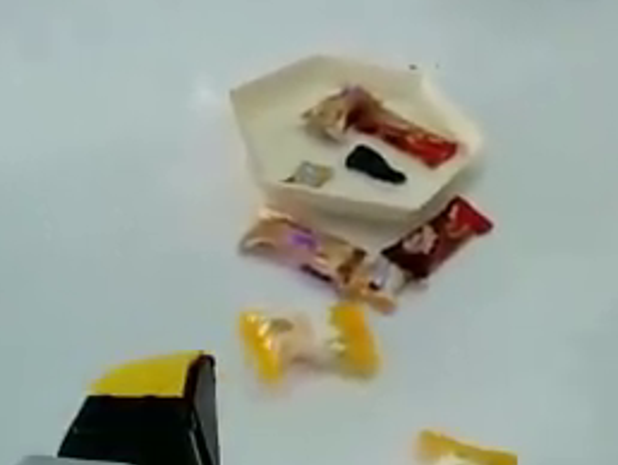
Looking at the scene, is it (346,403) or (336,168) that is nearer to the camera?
(346,403)

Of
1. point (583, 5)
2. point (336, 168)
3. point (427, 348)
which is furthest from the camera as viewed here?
point (583, 5)

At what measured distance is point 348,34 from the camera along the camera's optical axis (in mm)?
594

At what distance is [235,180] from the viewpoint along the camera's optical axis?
39.4 cm

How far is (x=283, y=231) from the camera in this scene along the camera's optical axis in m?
0.340

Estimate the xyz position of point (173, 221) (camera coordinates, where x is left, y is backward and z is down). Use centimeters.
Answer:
(9.9, -36.1, -0.4)

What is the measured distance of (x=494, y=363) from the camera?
286 mm

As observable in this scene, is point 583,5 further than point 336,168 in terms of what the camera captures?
Yes

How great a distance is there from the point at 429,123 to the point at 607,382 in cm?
27.6

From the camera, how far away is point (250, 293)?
0.322 meters

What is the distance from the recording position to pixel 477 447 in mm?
249

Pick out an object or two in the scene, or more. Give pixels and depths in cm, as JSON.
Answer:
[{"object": "tray", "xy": [274, 154], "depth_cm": 40.6}, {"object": "red packet", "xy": [444, 233], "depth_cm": 34.6}]

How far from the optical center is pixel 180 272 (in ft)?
1.085

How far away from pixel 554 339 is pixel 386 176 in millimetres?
176

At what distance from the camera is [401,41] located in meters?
0.592

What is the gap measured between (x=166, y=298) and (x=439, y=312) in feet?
0.565

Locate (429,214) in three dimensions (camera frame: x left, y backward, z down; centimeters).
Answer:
(-8.8, -36.5, -1.3)

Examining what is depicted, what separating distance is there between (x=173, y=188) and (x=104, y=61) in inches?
9.08
